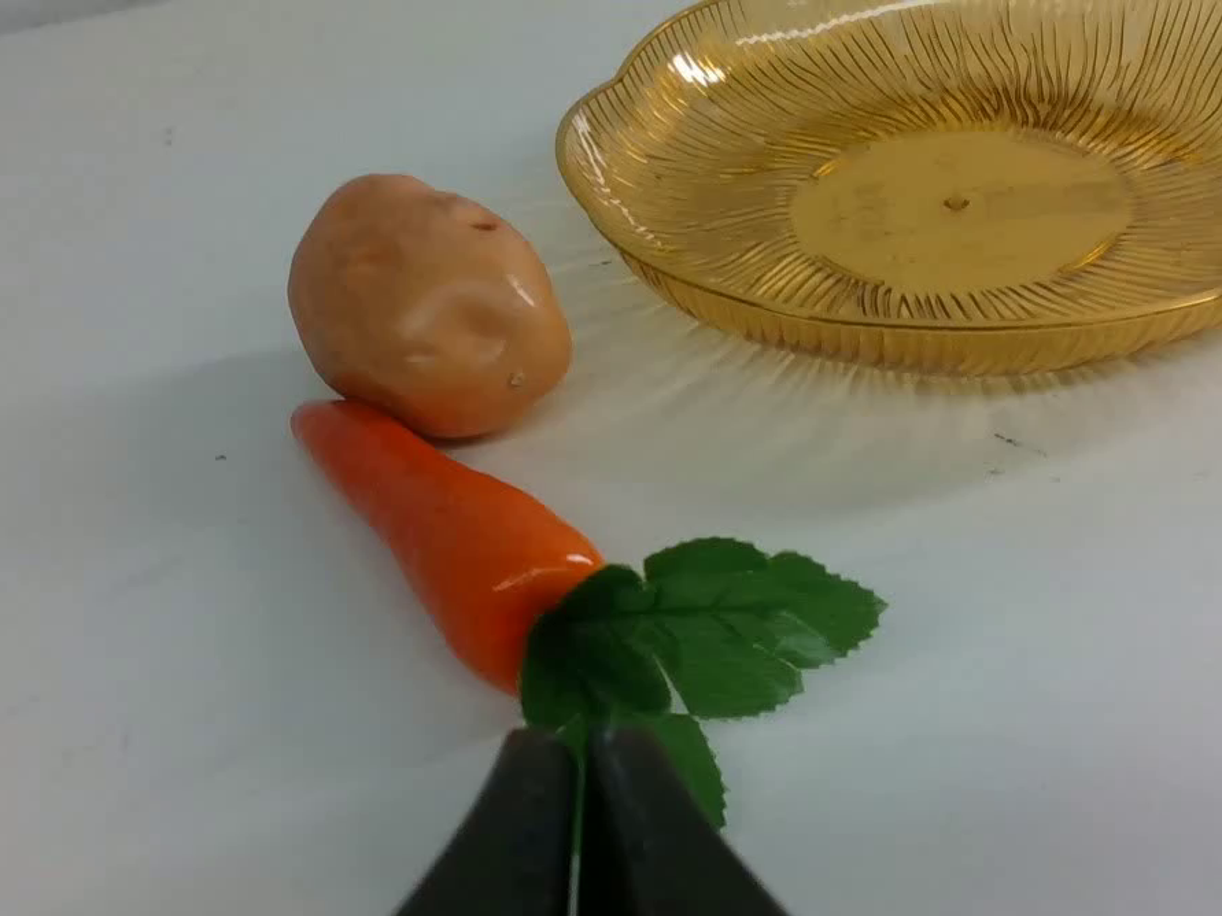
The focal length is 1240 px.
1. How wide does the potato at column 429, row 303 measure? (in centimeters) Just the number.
8.2
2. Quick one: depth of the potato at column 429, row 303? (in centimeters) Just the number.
32.5
